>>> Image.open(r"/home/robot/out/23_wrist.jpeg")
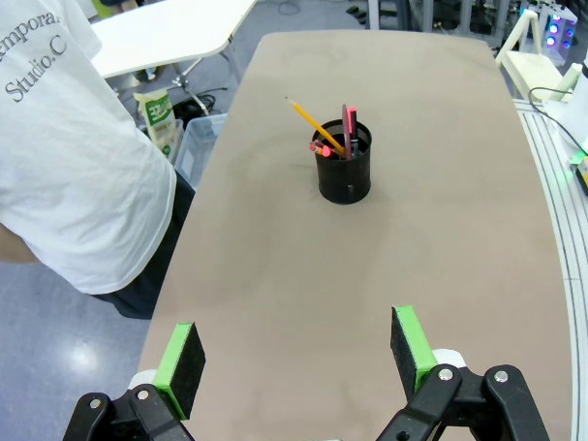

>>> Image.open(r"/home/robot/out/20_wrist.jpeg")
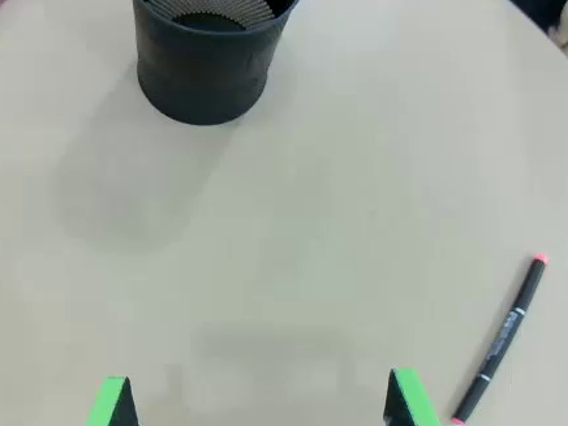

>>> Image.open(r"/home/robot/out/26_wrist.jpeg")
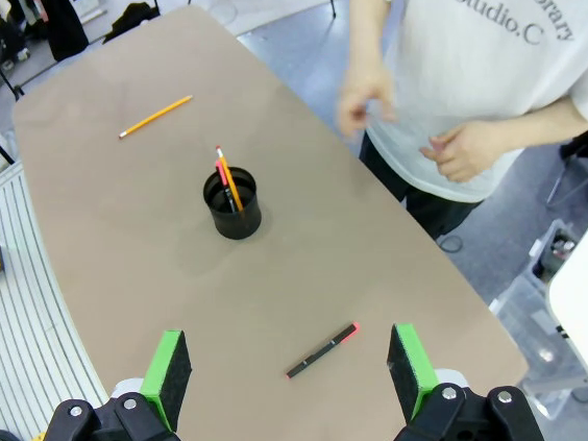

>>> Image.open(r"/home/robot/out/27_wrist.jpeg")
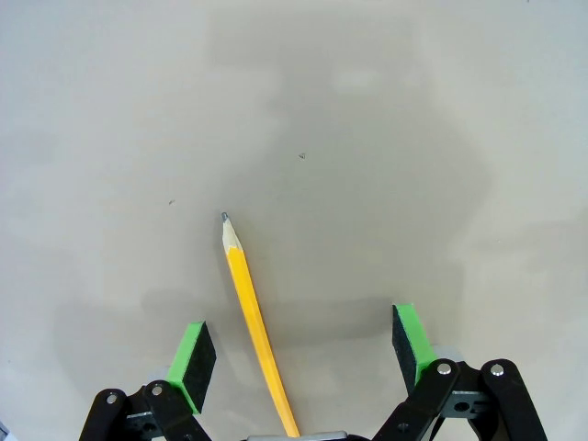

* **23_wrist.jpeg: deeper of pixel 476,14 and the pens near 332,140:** pixel 476,14
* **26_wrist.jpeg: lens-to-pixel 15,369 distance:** 25.2 inches
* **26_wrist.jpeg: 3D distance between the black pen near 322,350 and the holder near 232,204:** 10.4 inches
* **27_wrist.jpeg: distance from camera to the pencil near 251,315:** 5.7 inches
